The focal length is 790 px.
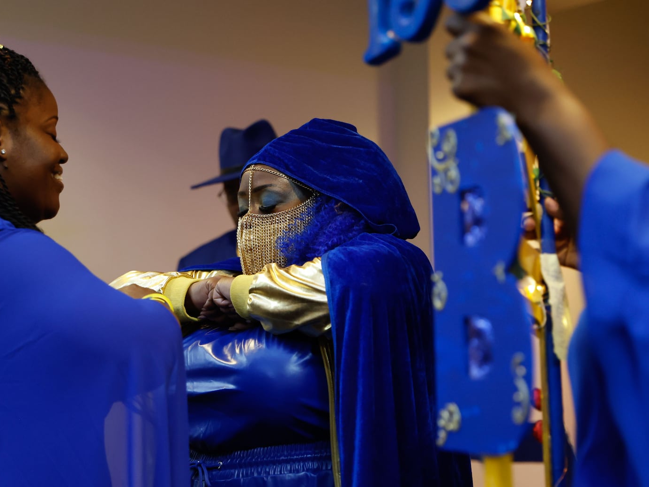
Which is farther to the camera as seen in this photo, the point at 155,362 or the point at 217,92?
the point at 217,92

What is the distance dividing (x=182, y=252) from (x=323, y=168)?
1.93 meters

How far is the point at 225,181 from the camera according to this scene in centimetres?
328

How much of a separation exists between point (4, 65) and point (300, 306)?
2.43ft

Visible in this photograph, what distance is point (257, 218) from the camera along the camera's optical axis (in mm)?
1927

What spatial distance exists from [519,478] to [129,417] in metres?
2.48

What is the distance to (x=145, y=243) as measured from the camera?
3608 millimetres

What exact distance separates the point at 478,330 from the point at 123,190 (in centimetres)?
293

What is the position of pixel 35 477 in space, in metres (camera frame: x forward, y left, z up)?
(1.18, 0.43, -0.35)

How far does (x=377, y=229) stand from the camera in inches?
75.0

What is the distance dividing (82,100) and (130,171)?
1.22 feet

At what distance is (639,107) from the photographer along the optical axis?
11.9 feet

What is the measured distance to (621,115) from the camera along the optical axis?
11.9 feet

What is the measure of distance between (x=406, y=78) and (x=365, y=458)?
102 inches

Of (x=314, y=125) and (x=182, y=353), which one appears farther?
(x=314, y=125)

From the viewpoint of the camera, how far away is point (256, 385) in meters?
1.71

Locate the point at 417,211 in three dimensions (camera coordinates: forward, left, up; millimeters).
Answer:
(3776, -442, 154)

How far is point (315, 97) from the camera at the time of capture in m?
3.99

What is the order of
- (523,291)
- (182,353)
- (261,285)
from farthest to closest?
(261,285) > (182,353) > (523,291)

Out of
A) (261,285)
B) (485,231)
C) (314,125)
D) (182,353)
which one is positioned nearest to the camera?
(485,231)

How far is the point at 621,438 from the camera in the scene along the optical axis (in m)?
0.84

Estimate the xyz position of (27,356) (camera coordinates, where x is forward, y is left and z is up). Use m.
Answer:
(1.19, 0.45, -0.17)

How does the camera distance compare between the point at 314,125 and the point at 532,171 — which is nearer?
the point at 532,171
